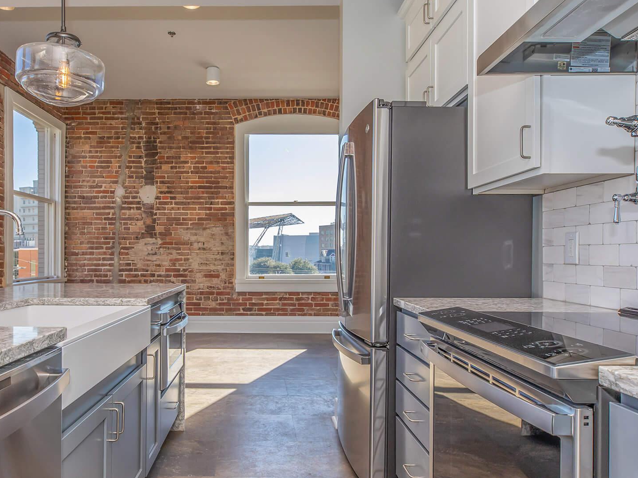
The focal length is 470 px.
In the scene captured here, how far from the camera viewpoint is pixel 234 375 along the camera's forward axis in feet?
12.8

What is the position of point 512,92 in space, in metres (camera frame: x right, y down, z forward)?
(0.67, -0.51, 1.76)

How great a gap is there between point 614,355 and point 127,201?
5657mm

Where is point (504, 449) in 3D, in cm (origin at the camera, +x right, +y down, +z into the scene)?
(42, 48, 111)

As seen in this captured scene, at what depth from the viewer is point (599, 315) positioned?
5.19 ft

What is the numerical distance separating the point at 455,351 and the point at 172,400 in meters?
1.75

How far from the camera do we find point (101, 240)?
5660 millimetres

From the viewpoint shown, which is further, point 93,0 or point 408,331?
point 93,0

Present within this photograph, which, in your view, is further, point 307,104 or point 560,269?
point 307,104

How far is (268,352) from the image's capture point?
15.6ft

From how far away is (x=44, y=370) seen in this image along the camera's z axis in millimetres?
1025

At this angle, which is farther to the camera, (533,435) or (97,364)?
(97,364)

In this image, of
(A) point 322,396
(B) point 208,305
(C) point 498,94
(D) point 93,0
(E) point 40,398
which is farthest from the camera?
(B) point 208,305

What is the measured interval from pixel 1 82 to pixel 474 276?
4.40 meters

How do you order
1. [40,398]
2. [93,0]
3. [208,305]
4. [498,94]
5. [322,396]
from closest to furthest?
[40,398] → [498,94] → [93,0] → [322,396] → [208,305]

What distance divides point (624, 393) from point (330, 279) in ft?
16.6

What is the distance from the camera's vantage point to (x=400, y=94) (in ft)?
9.83

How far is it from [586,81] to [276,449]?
2.15 metres

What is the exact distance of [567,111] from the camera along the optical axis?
5.39ft

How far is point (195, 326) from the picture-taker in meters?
5.70

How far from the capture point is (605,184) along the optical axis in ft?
6.06

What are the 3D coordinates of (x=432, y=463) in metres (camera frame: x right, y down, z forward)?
(0.36, 0.72, 1.54)

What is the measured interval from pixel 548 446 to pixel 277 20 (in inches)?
146
